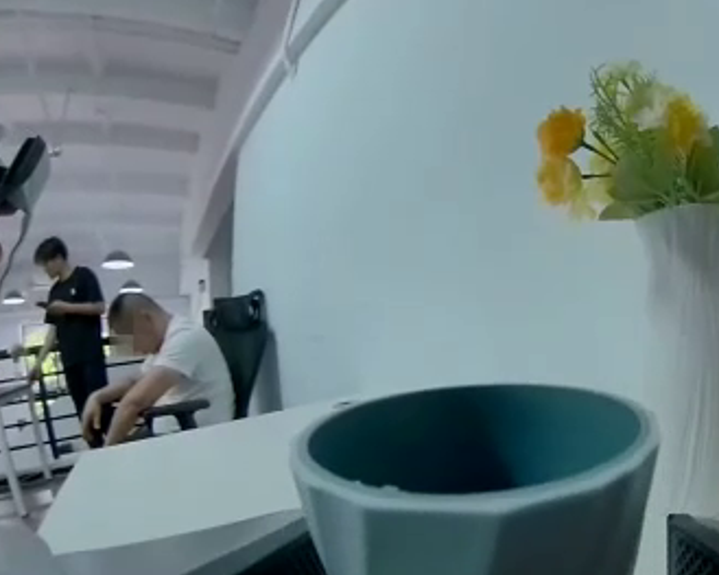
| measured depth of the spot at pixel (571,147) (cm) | 19 |
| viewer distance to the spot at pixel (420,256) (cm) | 62 |
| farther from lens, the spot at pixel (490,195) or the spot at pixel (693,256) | spot at pixel (490,195) |
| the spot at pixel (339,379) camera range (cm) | 91 |
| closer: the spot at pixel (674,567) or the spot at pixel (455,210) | spot at pixel (674,567) |
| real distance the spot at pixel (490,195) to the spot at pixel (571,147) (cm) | 30 |
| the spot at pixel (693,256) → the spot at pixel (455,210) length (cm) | 42 |
